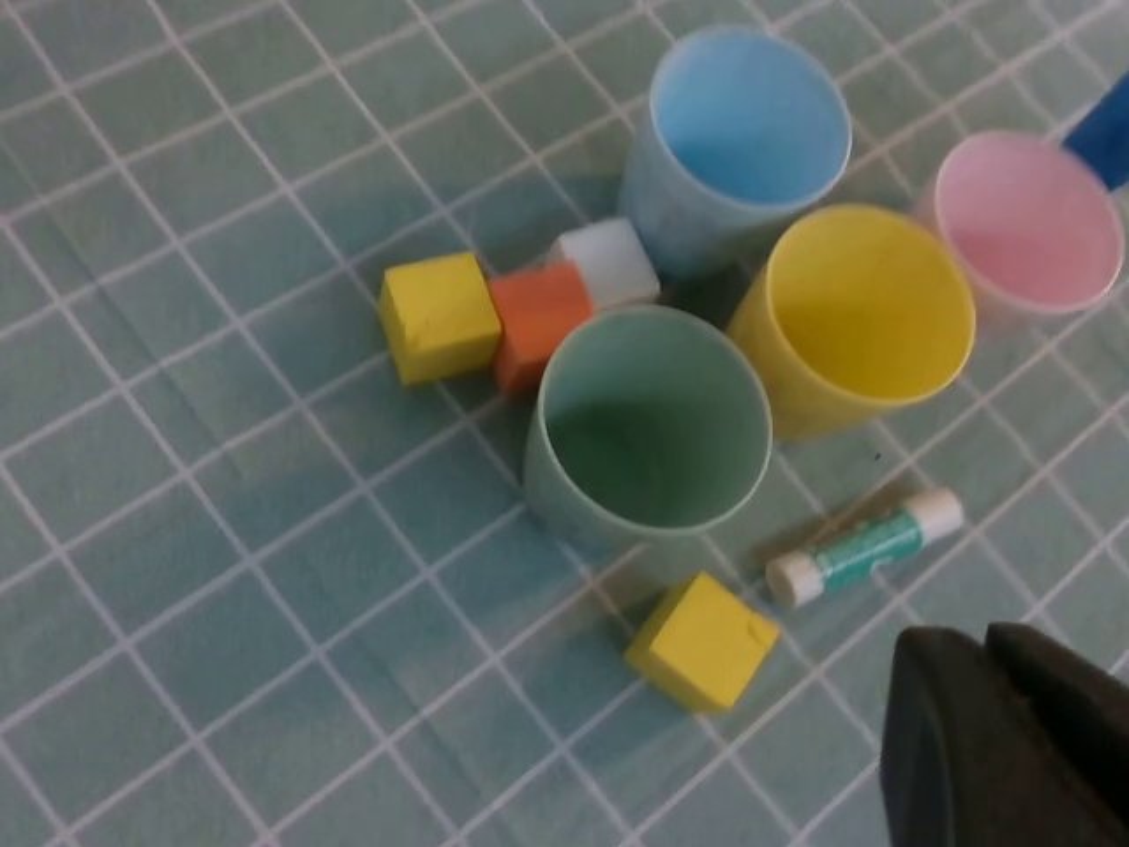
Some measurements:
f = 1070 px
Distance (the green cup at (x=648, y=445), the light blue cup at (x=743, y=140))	132 mm
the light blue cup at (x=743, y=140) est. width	91 mm
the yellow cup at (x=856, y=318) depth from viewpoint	423 mm
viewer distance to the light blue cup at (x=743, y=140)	435 mm
